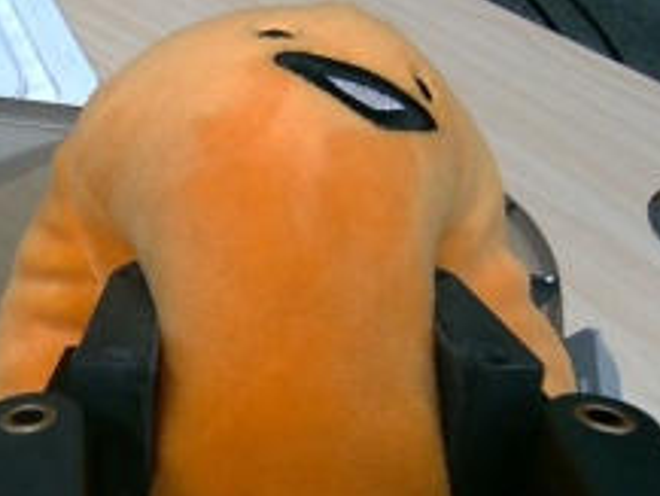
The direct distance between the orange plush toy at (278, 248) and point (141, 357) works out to 2.0 cm.
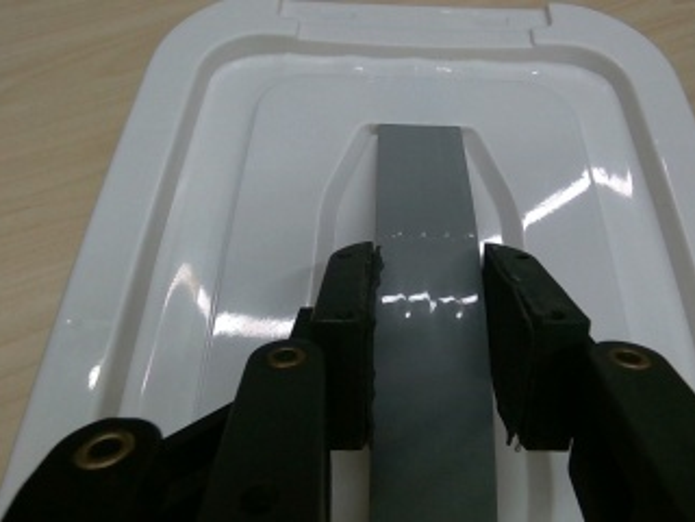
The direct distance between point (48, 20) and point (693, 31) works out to 34.0 cm.
